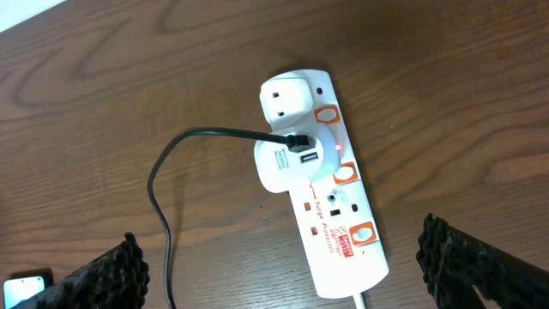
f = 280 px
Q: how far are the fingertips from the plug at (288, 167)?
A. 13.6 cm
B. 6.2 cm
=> A
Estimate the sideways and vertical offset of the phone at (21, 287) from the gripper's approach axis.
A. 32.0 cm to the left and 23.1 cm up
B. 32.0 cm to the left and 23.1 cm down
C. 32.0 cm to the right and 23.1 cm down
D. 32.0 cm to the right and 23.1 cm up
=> B
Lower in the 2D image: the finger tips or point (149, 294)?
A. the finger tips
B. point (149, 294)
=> B
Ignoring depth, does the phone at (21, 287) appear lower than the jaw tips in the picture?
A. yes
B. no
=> A
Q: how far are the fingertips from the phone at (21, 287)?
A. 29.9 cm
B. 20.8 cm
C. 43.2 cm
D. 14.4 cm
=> C
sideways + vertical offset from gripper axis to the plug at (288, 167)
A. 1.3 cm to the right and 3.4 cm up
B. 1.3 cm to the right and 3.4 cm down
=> B
